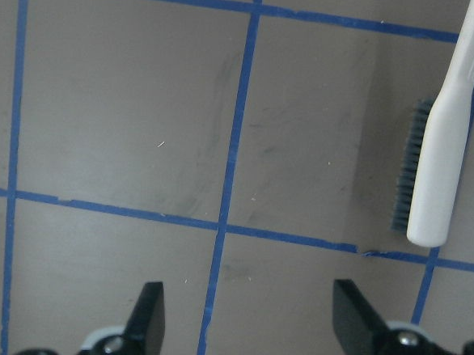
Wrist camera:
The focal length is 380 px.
(1) What advance is still needed to bring the fingertips level with the brush handle?
Options: 0.182 m | 0.116 m
Solution: 0.182 m
(2) The brush handle, left or right of the fingertips, and how much?
Options: 0.186 m left | 0.186 m right
Solution: 0.186 m right
